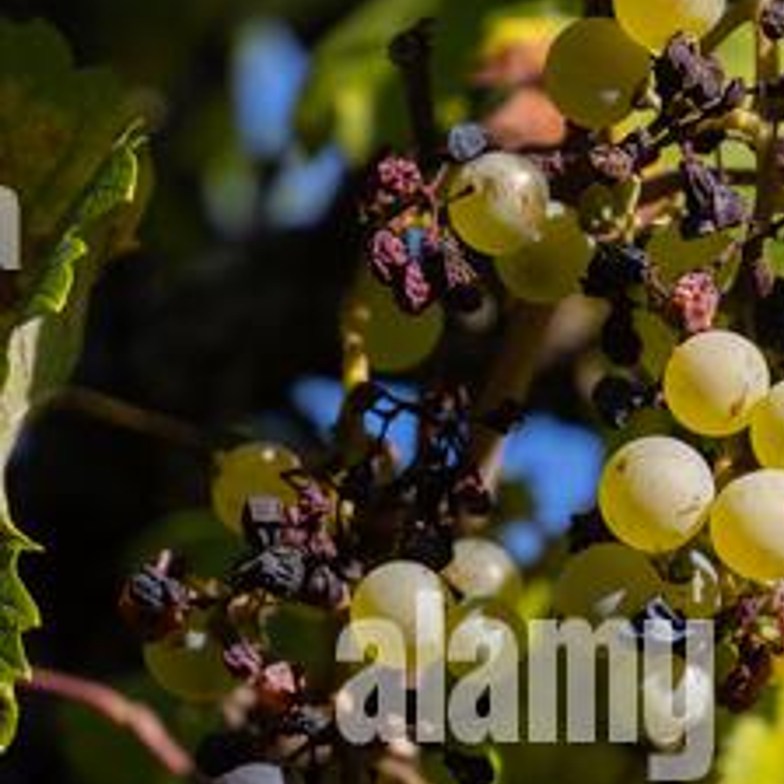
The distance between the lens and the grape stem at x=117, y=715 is 50.5 centimetres.
